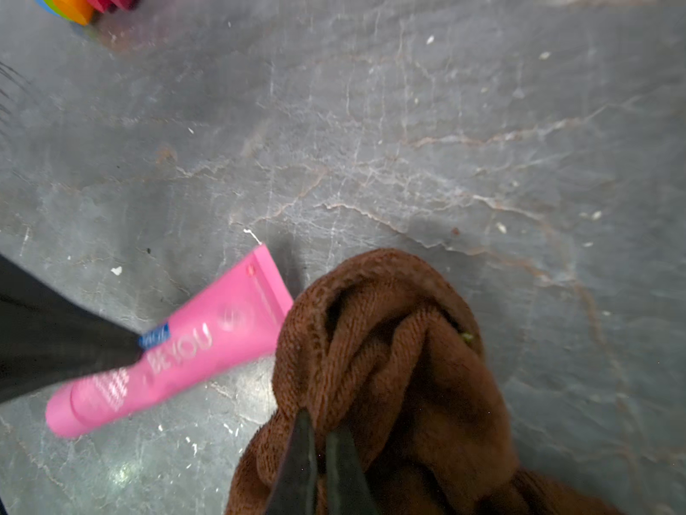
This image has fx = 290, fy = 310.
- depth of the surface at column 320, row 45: 15.8 cm
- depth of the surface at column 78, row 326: 11.5 cm
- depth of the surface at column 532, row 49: 12.2 cm
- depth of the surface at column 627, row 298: 10.0 cm
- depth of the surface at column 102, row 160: 21.7 cm
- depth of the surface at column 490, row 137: 12.2 cm
